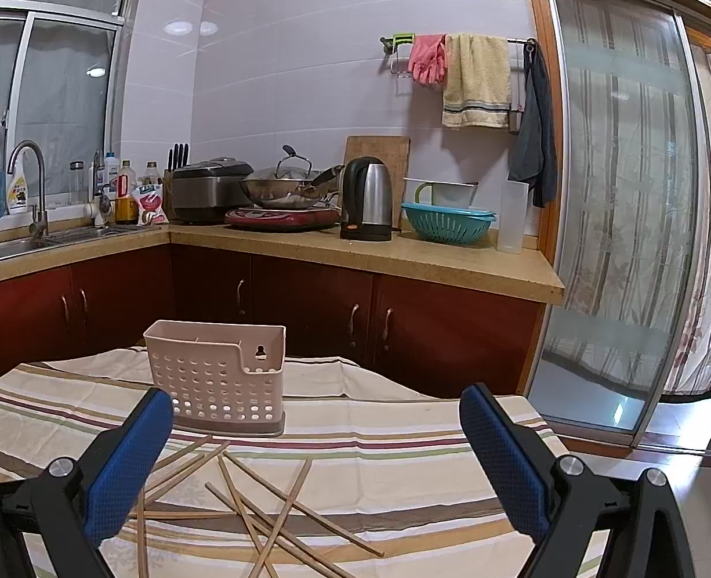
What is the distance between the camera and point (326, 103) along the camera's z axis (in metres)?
1.31

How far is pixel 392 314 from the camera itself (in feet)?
2.60

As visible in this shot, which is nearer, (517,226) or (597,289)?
(517,226)

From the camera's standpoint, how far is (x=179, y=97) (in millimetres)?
1503

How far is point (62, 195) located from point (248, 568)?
5.457ft

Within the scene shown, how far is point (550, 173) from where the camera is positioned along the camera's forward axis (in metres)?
0.94

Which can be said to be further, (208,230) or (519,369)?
(208,230)

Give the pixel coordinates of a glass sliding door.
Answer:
(616, 249)

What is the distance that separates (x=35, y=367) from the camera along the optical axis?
48.0 cm

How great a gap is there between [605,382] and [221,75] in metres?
2.33

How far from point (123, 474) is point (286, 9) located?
1.81 metres

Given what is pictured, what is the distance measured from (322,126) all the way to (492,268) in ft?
3.18

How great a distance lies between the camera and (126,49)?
3.764 feet

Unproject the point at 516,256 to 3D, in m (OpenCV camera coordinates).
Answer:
(0.453, -0.089, 0.922)

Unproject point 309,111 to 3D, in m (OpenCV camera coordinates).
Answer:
(-0.177, -0.741, 1.349)

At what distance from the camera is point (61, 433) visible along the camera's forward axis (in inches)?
13.78

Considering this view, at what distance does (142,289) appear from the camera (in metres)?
0.98

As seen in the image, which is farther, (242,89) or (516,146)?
(242,89)
